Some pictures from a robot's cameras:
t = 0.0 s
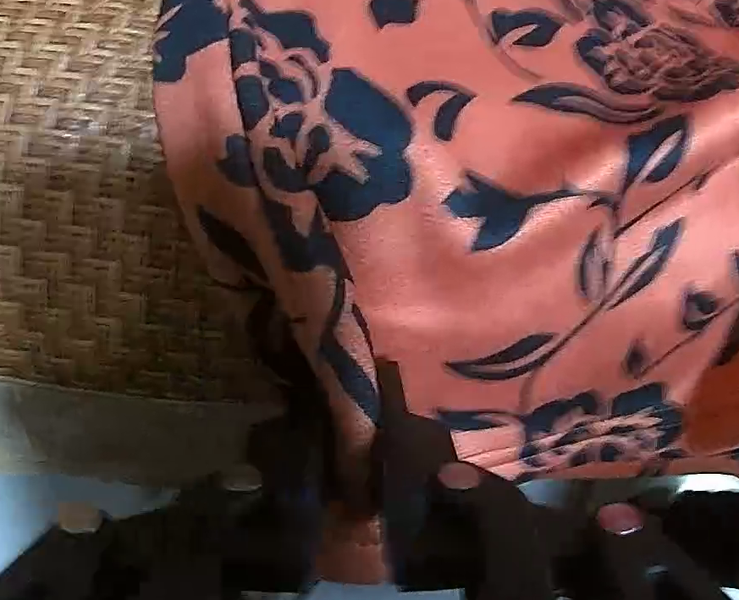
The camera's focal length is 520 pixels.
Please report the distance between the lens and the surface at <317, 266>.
96 millimetres
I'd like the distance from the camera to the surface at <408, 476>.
81 millimetres
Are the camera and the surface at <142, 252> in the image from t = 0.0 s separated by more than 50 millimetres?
Yes
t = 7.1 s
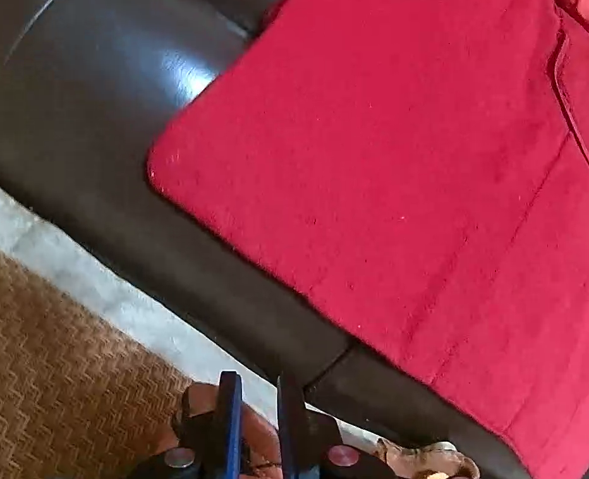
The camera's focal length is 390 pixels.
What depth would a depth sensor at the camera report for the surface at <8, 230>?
207 millimetres
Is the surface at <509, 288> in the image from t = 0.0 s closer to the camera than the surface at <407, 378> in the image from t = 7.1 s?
Yes
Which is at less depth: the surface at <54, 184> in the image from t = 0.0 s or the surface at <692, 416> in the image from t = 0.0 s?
The surface at <54, 184> in the image from t = 0.0 s
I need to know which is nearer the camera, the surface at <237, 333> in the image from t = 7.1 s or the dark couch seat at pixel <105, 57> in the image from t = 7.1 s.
The dark couch seat at pixel <105, 57> in the image from t = 7.1 s
